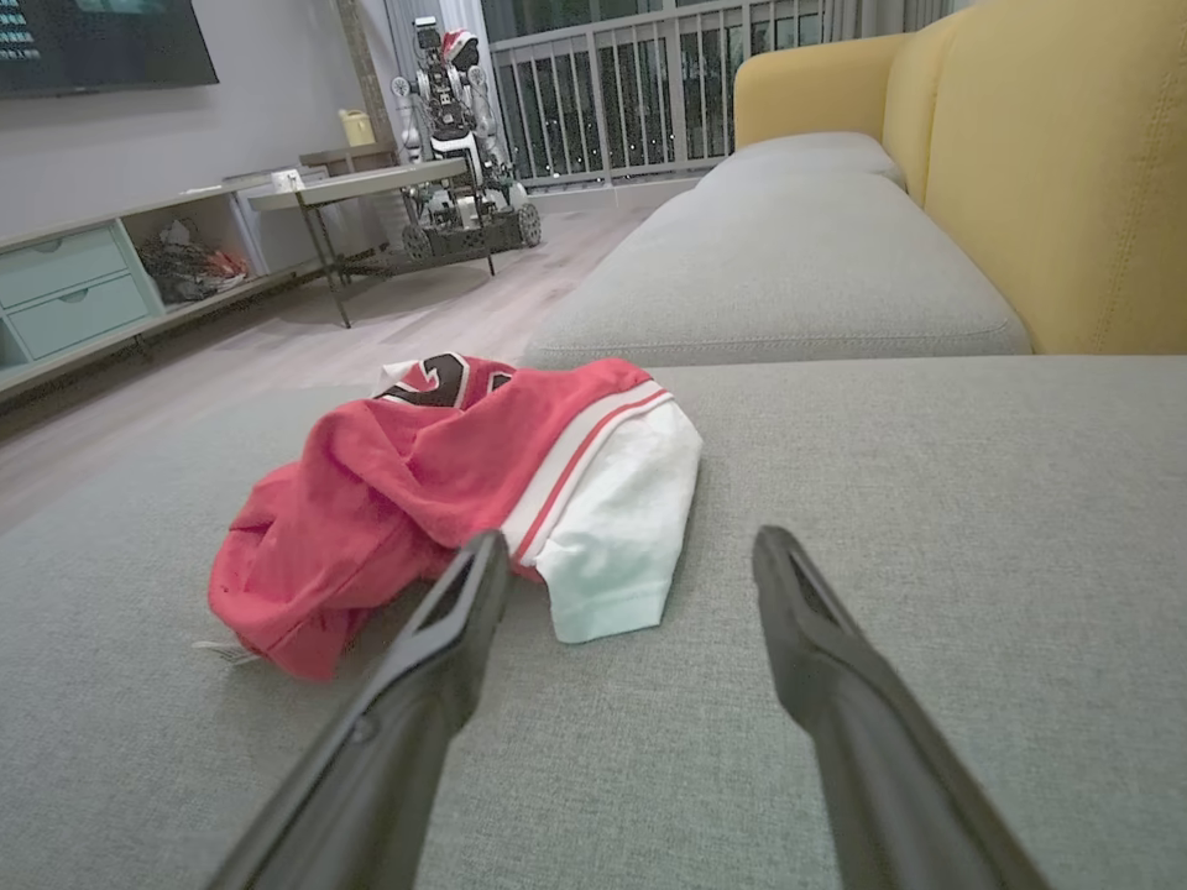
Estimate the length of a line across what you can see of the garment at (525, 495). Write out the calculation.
Actual size ≈ 22.2 cm
Opposite edges: (225, 539), (695, 471)
Apparent size = √((695 − 225)² + (539 − 471)²) = 475 px
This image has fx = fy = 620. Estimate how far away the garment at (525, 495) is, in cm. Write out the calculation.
Depth = focal length × actual size ÷ apparent size = 620 × 22.2 ÷ 475 = 29.0 cm
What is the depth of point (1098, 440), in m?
0.313
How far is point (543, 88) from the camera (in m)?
3.664
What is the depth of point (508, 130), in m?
3.895
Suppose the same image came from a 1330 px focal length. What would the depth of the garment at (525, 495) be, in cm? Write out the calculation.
Depth = focal length × actual size ÷ apparent size = 1330 × 22.2 ÷ 475 = 62.2 cm
